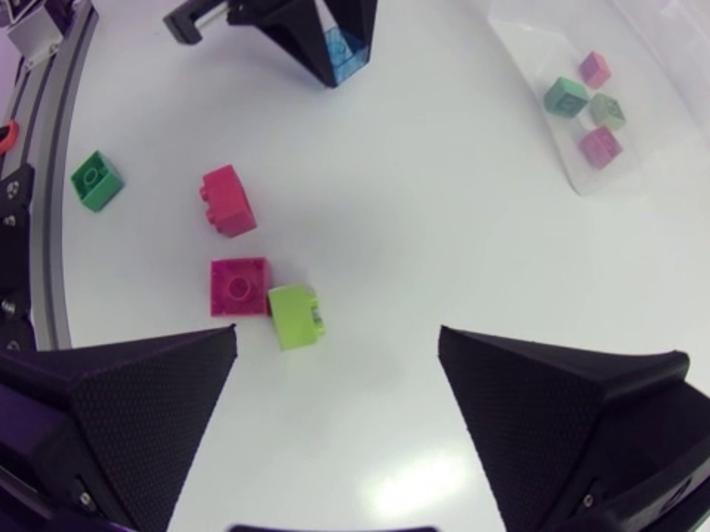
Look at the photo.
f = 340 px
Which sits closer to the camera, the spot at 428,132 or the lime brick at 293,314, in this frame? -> Should be the lime brick at 293,314.
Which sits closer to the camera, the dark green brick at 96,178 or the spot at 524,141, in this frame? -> Should be the dark green brick at 96,178.
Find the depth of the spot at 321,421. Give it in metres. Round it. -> Maybe 0.18 m.
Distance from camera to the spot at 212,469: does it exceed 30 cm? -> no
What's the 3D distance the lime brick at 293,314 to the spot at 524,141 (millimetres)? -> I'd say 226 mm.
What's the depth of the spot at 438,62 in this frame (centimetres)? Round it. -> Roughly 25 cm from the viewpoint.
